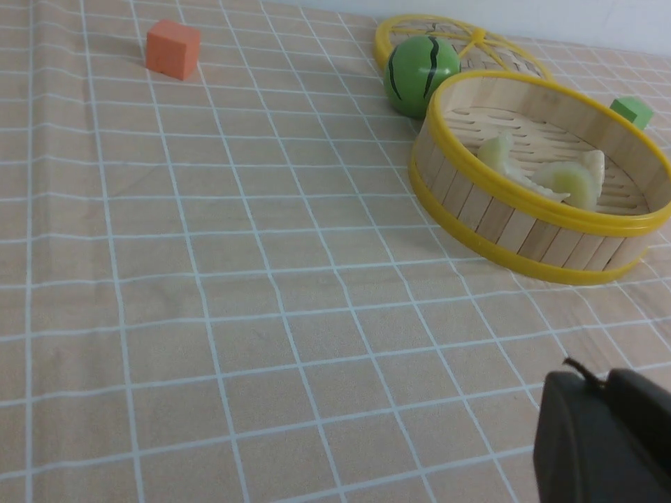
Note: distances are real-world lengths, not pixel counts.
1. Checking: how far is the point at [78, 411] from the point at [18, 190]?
Straight-line distance, the point at [78, 411] to the point at [18, 190]: 183 mm.
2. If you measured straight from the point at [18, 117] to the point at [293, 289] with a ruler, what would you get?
The distance of the point at [18, 117] from the point at [293, 289] is about 258 mm.
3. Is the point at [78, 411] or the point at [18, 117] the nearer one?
In this photo, of the point at [78, 411] and the point at [18, 117], the one closer to the camera is the point at [78, 411].
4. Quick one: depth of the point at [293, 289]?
The camera's distance to the point at [293, 289] comes out to 429 mm.
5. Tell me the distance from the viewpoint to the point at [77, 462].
The photo places the point at [77, 462] at a depth of 308 mm.
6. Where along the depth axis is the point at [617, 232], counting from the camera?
The photo places the point at [617, 232] at a depth of 474 mm.
